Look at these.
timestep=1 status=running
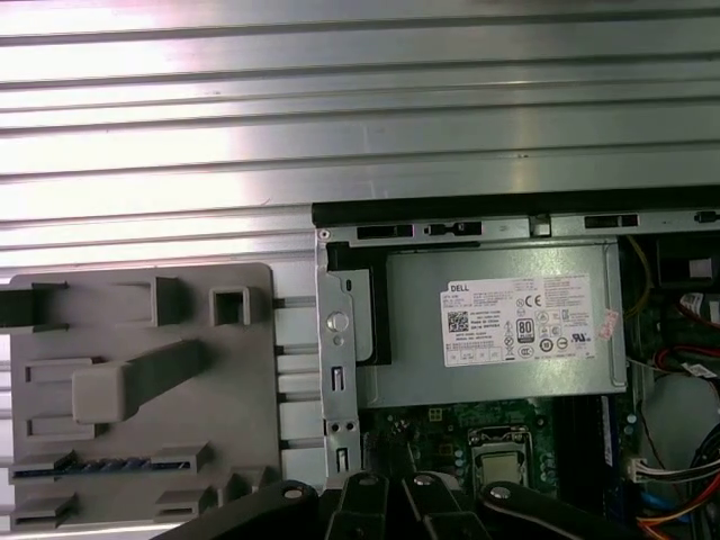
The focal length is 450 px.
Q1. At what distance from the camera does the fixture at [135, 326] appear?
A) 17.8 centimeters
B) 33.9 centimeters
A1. B

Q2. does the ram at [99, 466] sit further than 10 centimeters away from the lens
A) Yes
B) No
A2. A

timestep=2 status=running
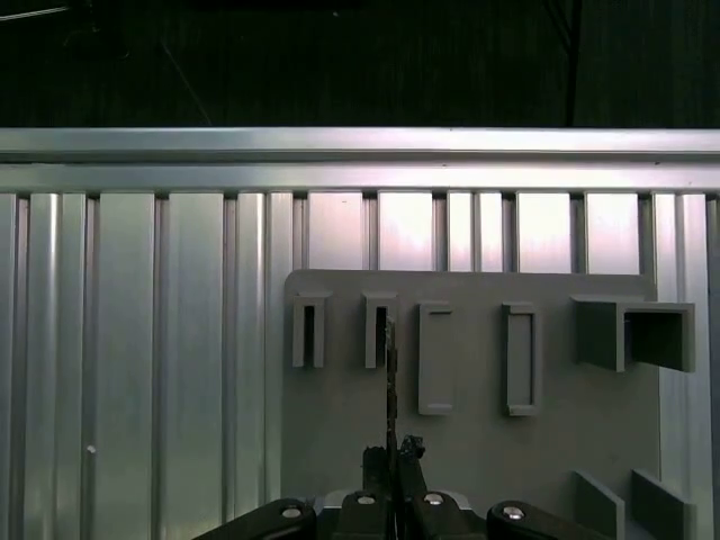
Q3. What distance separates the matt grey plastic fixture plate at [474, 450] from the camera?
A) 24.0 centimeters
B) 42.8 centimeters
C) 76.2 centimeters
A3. A

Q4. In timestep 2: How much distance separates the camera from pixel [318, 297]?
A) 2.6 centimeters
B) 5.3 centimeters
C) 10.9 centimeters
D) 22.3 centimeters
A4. D

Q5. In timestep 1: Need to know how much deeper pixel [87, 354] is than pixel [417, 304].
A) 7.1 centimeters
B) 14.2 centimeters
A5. B

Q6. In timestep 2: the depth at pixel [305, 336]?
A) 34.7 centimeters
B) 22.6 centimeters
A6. B

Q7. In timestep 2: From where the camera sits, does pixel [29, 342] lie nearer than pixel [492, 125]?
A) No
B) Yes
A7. B

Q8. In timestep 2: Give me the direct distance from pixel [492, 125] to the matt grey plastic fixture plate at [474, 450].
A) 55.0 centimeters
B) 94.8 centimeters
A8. B

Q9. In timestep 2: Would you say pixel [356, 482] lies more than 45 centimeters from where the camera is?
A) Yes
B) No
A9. B

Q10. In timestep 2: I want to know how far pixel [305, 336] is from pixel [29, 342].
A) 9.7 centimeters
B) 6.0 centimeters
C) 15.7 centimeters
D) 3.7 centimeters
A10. C

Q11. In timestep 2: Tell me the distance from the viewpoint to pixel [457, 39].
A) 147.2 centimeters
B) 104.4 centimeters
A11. B

